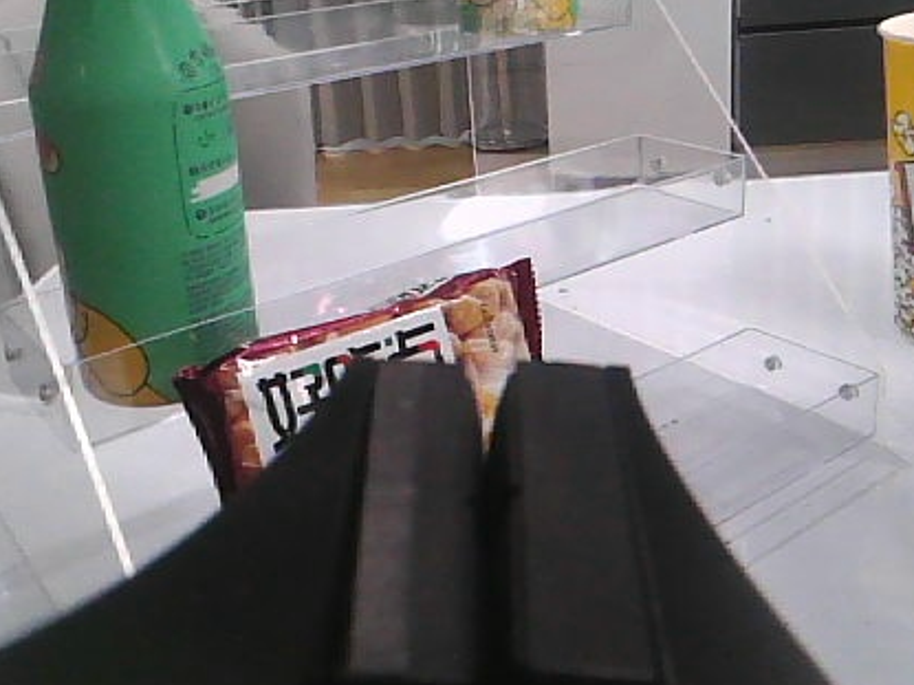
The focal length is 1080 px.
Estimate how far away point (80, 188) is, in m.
0.362
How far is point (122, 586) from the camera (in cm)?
6.9
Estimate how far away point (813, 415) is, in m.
0.548
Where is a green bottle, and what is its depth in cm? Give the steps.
Position in the image: (137, 135)
Endpoints: (32, 112), (226, 78)
Size in the image = sqrt((226 - 32)^2 + (112 - 78)^2) = 197 px
True size: about 6.3 cm
Depth = focal length * true size / size in the image = 1080 * 6.3 / 197 = 34.5 cm
